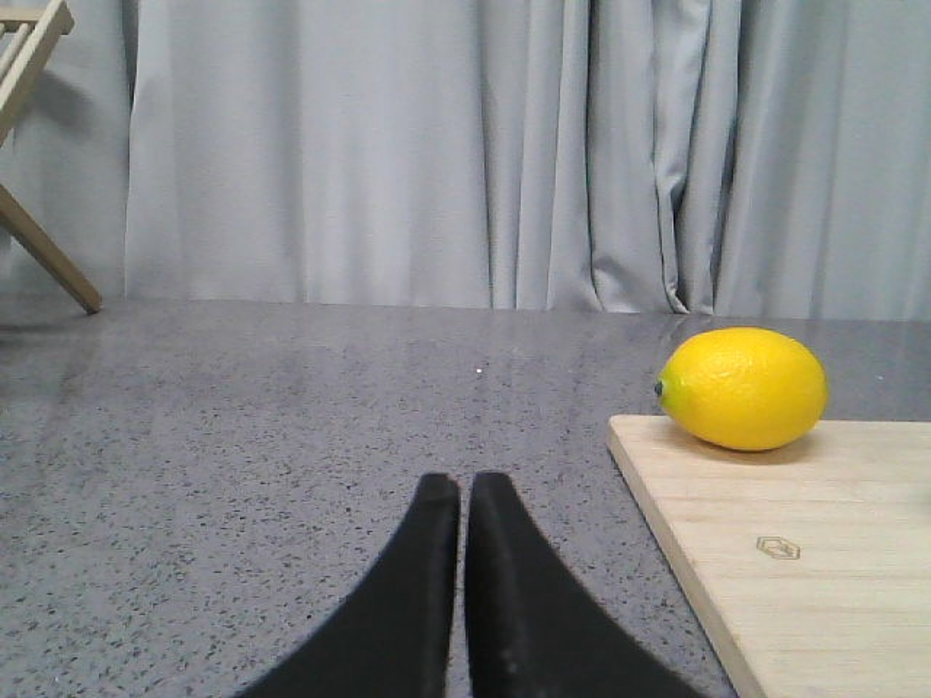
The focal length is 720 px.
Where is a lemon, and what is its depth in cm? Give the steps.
Pixel: (745, 388)
Endpoints: (656, 388), (828, 388)
Size in the image = 828 − 656 = 172 px
True size ≈ 8.7 cm
Distance from the camera = focal length × true size / size in the image = 720 × 8.7 / 172 = 36.4 cm
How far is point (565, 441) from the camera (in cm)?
43.9
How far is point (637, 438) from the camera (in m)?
0.40
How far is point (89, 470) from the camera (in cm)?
38.7
